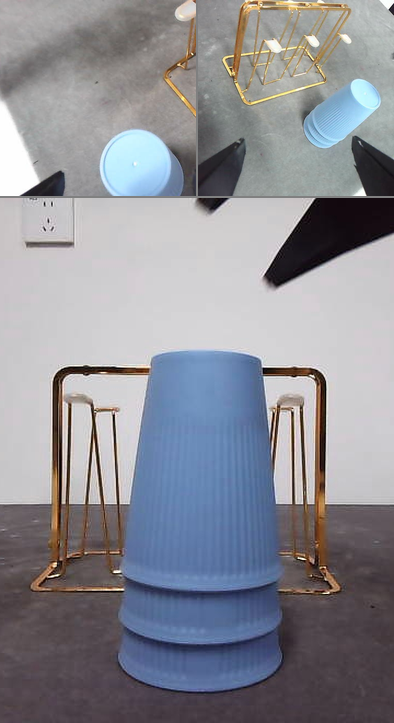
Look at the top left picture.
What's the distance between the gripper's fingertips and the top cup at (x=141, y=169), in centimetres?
5.7 cm
